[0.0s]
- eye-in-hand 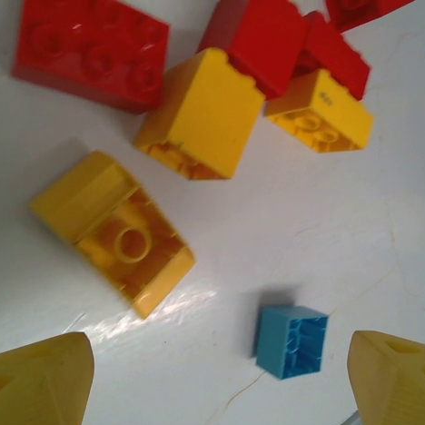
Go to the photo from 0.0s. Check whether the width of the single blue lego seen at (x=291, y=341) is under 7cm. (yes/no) yes
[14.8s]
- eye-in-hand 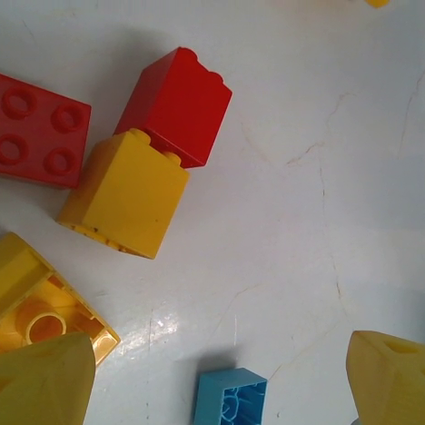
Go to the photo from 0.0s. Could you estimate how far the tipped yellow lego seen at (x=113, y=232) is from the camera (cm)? Roughly 12.7cm from the viewpoint.
